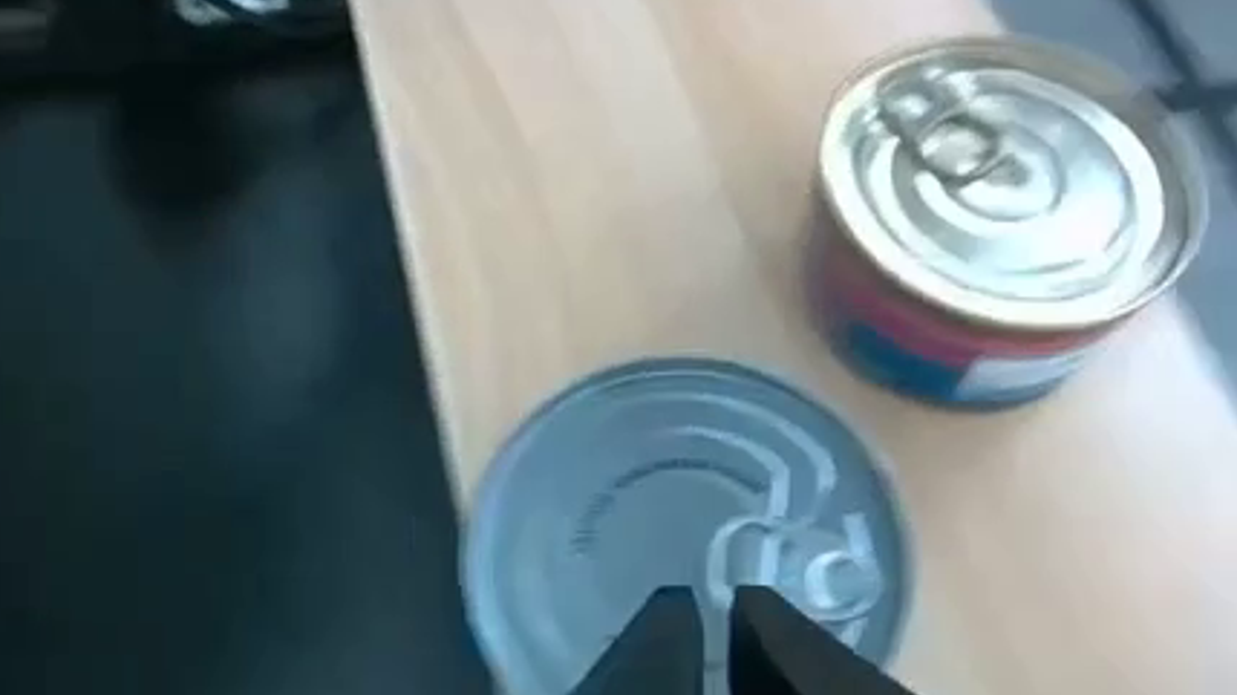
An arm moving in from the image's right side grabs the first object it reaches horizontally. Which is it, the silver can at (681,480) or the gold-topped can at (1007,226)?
the gold-topped can
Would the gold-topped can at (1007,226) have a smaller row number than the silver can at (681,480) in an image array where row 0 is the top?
yes
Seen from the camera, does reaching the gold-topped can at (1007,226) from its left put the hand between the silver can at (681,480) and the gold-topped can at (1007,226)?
yes
